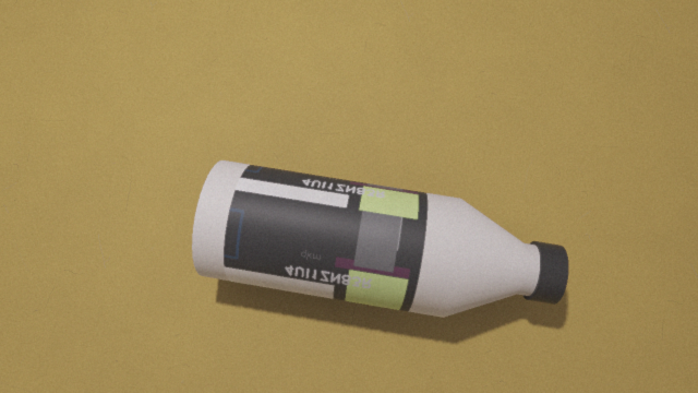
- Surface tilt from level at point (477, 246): 27 degrees
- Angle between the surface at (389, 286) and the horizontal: 47 degrees
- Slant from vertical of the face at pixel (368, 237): 84 degrees
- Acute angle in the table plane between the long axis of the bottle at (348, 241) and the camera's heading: 81 degrees
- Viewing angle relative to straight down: 16 degrees
